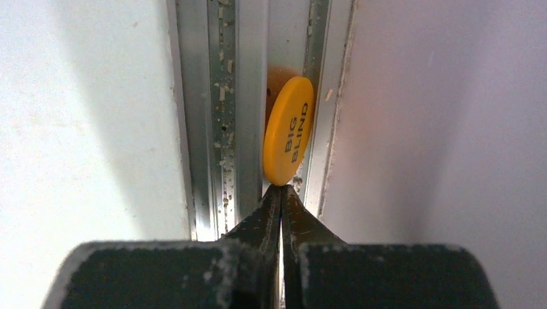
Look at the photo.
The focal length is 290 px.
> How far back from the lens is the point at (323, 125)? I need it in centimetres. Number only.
14.5
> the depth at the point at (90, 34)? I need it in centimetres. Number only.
6.7
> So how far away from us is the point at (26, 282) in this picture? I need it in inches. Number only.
3.7
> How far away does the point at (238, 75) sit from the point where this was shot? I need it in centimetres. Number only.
10.0
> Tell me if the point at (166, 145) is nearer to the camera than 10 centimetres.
Yep.
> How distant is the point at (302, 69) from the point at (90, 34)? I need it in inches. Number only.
3.3
